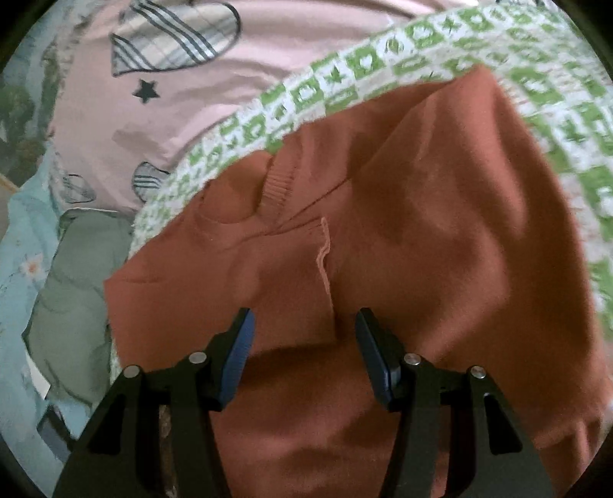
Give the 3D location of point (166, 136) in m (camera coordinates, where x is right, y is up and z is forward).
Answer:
(-0.232, 0.196, 0.315)

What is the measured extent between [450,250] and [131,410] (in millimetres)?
146

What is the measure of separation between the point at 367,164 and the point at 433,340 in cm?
11.4

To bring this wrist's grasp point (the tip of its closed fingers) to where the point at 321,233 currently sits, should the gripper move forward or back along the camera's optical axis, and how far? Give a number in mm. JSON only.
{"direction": "forward", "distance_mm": 29}

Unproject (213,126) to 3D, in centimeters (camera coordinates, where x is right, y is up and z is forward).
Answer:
(-14.2, 19.8, 31.6)

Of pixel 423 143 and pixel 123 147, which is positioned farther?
pixel 123 147

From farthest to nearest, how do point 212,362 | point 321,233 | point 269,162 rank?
point 269,162 > point 321,233 > point 212,362

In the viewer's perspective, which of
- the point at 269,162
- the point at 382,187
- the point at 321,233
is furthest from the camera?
the point at 269,162

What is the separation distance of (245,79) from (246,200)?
8.06 inches

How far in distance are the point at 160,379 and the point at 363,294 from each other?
108mm

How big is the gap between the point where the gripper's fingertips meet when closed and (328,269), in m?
0.036

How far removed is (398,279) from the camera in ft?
0.379

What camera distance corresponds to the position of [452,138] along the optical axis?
0.098m

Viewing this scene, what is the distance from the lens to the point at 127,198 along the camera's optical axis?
0.430 meters

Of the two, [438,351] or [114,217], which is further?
[114,217]

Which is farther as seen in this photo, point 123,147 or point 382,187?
point 123,147

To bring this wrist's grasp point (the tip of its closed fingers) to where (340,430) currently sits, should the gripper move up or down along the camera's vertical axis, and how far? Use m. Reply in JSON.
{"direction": "down", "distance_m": 0.057}

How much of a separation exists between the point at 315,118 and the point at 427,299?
0.659ft

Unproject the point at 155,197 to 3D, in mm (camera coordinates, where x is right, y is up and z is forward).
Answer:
(-310, 114, 412)

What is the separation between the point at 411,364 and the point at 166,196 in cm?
44.4

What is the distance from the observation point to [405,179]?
121mm

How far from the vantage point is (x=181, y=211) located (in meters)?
0.305

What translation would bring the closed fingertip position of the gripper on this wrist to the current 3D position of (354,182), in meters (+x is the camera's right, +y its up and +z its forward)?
(0.034, 0.084, 0.024)

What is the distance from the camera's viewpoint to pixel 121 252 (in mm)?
462

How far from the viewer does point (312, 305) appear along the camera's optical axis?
0.138 m

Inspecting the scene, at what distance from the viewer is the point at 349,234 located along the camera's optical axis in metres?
0.148

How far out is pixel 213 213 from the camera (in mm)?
225
